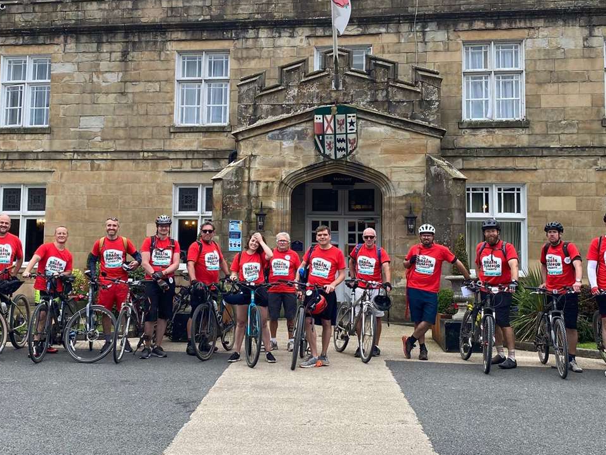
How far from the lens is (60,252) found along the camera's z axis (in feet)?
29.0

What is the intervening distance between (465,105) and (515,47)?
1888mm

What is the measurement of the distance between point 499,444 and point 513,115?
11.6 meters

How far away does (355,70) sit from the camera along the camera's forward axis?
13176 mm

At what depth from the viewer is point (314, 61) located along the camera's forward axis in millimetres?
15437

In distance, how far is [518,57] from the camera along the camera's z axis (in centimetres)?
1522

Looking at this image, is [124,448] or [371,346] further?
[371,346]

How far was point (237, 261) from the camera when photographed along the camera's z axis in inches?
338

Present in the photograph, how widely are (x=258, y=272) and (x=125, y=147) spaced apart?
8.93 m

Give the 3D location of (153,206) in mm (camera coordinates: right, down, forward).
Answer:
(-3842, -539, 15741)

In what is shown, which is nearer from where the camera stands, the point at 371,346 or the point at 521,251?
the point at 371,346

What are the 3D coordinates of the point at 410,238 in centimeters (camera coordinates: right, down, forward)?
(218, 22, 1265)

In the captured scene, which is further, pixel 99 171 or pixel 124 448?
pixel 99 171

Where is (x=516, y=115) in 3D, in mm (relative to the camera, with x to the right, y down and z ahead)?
(5193, -2739, 15135)

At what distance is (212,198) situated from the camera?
14.3 metres

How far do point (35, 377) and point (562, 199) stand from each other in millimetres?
12047

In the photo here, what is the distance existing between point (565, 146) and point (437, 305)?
6.75 metres

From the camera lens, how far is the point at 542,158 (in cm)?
1476

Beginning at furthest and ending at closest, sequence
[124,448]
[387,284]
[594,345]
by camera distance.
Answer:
1. [594,345]
2. [387,284]
3. [124,448]

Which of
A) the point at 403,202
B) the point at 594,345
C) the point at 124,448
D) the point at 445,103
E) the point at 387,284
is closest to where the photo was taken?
the point at 124,448

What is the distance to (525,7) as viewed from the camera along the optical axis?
14947mm

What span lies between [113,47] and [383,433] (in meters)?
13.8

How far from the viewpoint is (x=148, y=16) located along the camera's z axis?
16046 millimetres
